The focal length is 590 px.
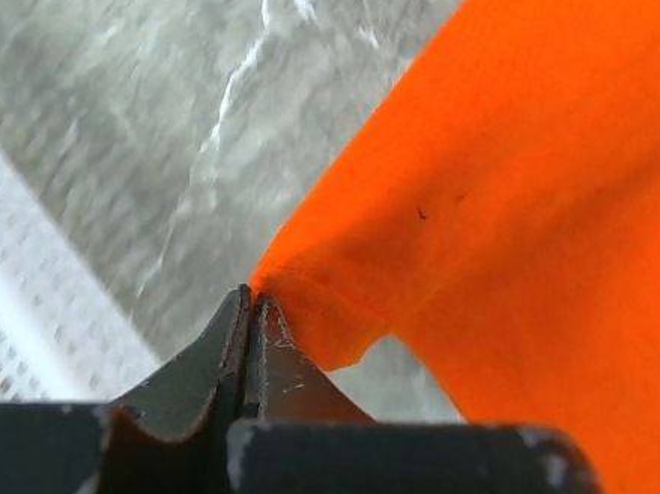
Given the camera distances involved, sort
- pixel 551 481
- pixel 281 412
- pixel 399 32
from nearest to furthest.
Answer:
1. pixel 551 481
2. pixel 281 412
3. pixel 399 32

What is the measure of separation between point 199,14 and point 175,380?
20.1 centimetres

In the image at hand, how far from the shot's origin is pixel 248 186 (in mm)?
248

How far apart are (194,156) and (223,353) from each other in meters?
0.168

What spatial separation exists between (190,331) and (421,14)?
16.4cm

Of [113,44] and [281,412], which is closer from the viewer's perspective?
[281,412]

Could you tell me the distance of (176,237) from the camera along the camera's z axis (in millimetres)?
258

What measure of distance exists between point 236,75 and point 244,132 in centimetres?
2.4

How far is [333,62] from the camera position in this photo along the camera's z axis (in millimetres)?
235

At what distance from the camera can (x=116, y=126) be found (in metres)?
0.259

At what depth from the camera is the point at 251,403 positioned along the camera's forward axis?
0.272 ft

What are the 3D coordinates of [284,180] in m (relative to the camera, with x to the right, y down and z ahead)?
(-0.019, -0.028, 0.245)

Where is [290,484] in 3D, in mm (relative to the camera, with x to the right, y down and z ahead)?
(-2, 13, 31)

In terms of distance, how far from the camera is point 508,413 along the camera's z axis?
0.720ft

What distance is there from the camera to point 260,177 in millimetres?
247

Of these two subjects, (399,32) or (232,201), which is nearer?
(399,32)

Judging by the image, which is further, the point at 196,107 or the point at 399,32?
the point at 196,107

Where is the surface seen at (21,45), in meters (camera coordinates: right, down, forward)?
(-0.147, -0.096, 0.266)

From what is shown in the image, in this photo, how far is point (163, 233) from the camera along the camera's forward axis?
25.9cm

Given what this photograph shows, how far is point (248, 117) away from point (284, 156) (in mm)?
23

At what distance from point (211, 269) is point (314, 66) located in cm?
9.7

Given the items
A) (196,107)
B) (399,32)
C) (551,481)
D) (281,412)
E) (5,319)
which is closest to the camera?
(551,481)

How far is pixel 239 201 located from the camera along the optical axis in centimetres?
25.0
